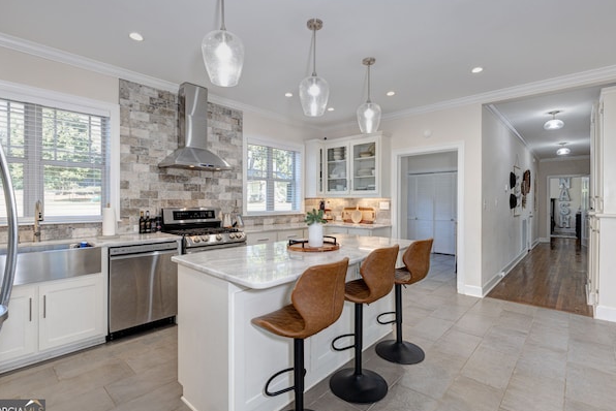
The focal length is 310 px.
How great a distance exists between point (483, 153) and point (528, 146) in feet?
14.2

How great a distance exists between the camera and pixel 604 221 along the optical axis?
3.45 meters

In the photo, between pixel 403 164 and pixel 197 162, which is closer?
pixel 197 162

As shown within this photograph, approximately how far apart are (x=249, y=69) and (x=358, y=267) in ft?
8.06

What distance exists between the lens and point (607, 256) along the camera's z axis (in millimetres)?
3454

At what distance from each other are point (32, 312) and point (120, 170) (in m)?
1.59

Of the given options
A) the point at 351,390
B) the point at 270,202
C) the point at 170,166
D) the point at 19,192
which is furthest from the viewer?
the point at 270,202

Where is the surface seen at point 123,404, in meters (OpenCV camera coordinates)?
(-1.22, 1.31, 2.06)

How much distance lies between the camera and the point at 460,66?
3.26m

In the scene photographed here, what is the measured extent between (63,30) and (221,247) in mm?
2552

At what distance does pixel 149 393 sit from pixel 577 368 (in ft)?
10.7

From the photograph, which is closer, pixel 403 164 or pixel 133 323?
pixel 133 323

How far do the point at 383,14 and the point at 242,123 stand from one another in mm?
2857

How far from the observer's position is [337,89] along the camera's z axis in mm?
3972

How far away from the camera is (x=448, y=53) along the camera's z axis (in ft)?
9.74

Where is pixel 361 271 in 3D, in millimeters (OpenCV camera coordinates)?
(354, 433, 2036)

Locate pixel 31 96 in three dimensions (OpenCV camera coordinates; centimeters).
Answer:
(-263, -104, 292)

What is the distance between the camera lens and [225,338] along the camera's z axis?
1671 mm

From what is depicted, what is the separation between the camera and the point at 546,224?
949 centimetres

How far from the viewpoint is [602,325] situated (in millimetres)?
3271

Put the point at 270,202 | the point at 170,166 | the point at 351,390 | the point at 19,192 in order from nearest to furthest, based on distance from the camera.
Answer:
the point at 351,390 → the point at 19,192 → the point at 170,166 → the point at 270,202

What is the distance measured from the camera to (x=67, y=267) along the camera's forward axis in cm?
267

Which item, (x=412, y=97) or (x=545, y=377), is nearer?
(x=545, y=377)
